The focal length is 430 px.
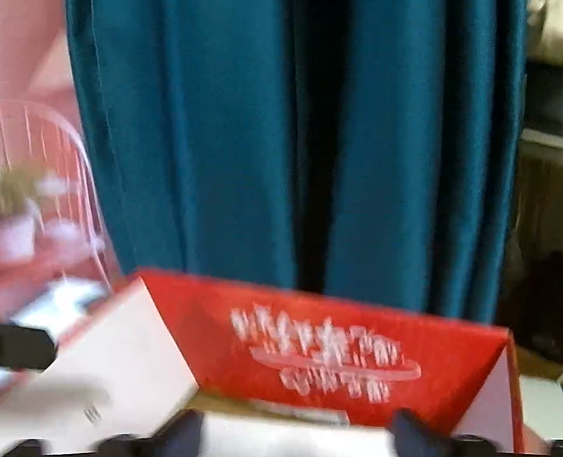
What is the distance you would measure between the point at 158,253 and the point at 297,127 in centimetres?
25.0

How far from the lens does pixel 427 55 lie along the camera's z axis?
0.349 metres

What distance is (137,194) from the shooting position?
499mm

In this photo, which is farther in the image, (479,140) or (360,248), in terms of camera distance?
(360,248)

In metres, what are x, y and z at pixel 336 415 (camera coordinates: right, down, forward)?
(0.045, 0.150, 0.329)

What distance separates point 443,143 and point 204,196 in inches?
9.87

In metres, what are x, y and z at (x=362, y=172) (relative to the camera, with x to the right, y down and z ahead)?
(0.077, -0.056, 0.415)

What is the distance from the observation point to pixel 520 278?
0.788 metres

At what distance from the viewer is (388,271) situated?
443 mm

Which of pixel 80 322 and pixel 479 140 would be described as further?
pixel 479 140

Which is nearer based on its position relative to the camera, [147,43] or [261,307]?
[261,307]

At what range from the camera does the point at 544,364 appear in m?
0.611

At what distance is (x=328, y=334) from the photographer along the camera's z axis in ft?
1.023

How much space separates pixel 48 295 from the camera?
61.0 centimetres

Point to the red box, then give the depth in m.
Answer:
(352, 355), 0.309 m

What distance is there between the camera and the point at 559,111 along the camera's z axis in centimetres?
46.1

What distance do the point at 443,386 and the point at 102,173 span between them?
42.5 centimetres

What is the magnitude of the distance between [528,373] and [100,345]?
0.640 meters
